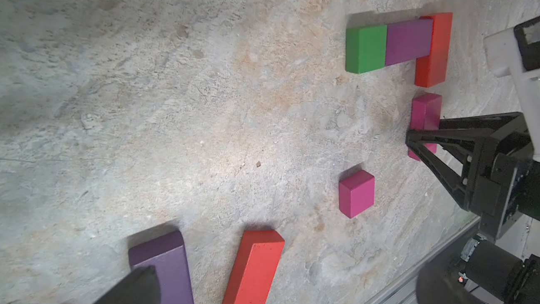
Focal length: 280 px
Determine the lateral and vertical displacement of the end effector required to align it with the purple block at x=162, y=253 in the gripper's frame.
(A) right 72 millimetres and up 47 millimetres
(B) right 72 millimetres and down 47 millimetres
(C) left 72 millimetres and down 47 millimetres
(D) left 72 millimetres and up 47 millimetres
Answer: C
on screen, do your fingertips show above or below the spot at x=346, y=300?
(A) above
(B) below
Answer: A
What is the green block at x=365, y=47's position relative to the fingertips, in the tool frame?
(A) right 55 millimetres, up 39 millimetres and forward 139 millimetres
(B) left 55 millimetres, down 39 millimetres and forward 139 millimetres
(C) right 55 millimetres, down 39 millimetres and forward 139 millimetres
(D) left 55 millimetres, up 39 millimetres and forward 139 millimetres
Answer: A
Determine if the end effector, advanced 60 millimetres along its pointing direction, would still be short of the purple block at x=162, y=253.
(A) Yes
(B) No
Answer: B
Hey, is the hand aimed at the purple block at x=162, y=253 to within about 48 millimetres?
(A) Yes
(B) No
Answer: B
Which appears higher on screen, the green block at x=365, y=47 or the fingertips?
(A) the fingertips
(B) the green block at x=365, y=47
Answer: B
